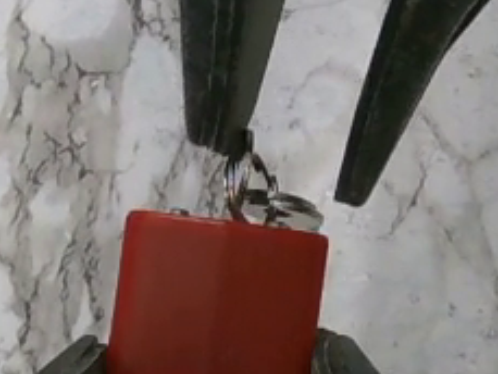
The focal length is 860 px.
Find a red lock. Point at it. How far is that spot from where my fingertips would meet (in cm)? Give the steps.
Where the fingertips would meet: at (207, 356), depth ≈ 14.9 cm
Red lock: at (214, 327), depth ≈ 13.3 cm
Ahead = object depth - fingertip depth = 13.3 - 14.9 = -1.6 cm
Right of the fingertips ≈ 0.2 cm
Down from the fingertips ≈ -0.7 cm
Distance = √(ahead² + right² + down²) = √((-1.6)² + 0.2² + (-0.7)²) = 1.8 cm
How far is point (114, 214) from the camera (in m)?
0.31
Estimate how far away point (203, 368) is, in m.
0.13
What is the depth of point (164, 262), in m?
0.13
